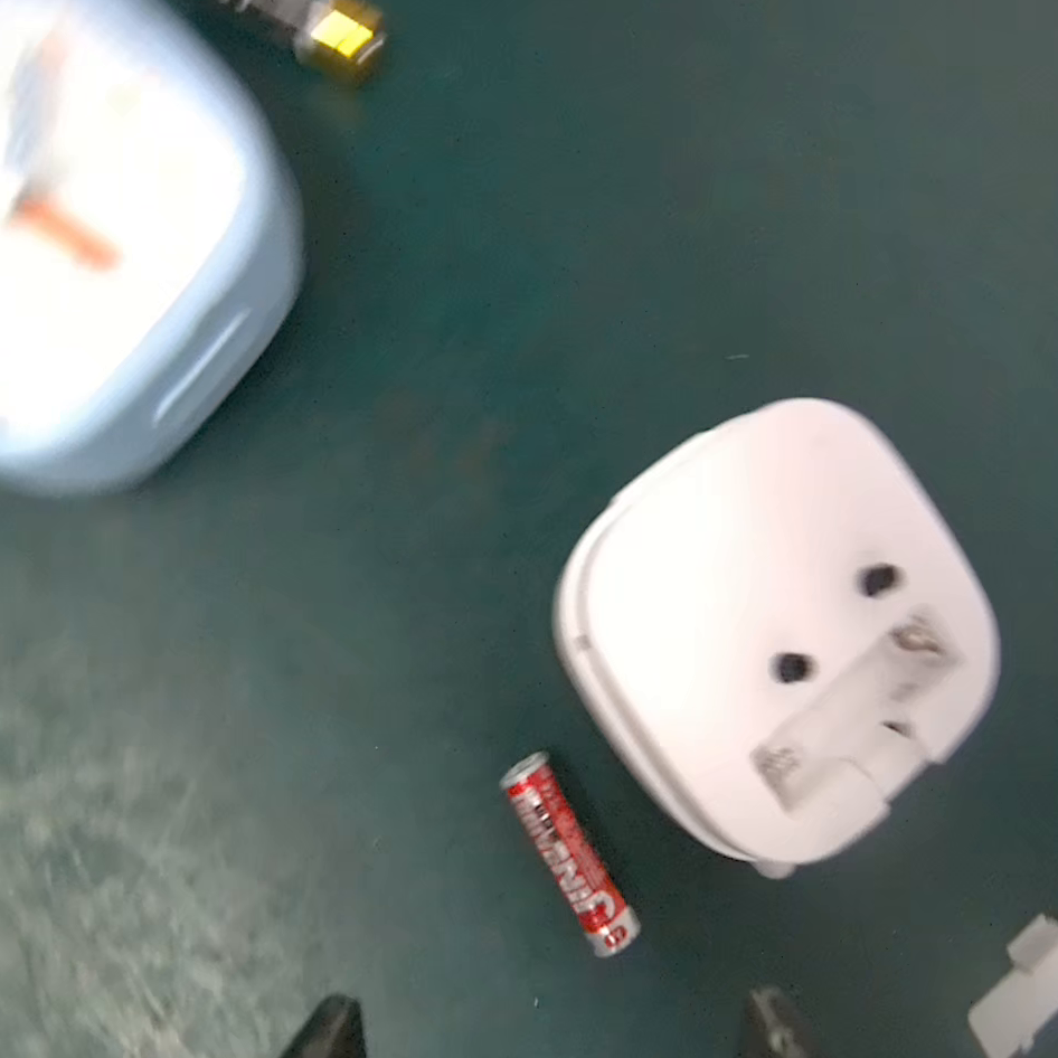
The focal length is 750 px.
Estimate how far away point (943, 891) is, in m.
0.22
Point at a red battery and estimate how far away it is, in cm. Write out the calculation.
Location: (595, 897)
Endpoints: (518, 763), (623, 949)
Size in pixels = sqrt((623 - 518)^2 + (949 - 763)^2) = 214 px
Physical size: about 5.2 cm
Distance = focal length * physical size / size in pixels = 750 * 5.2 / 214 = 18.2 cm
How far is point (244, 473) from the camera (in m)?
0.19
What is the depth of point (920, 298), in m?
0.24
